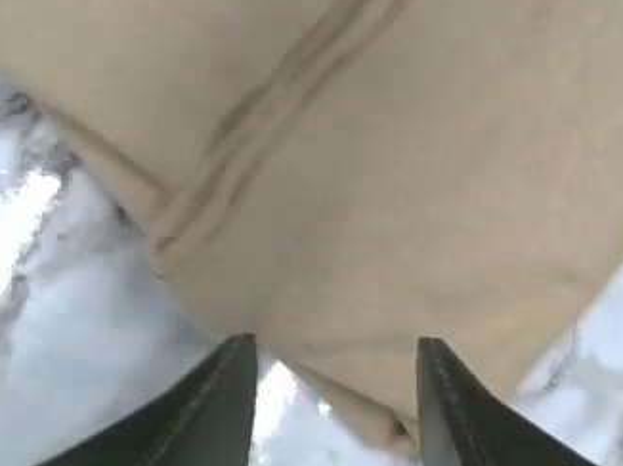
Q1. How far should the hand move laterally to line up with the tan cloth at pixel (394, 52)? [cm]
A1. 1.4 centimetres right

Q2. Along the gripper's pointing direction, how far is the fingertip plane from the tan cloth?
A: 9.8 centimetres
B: 16.0 centimetres
A2. A

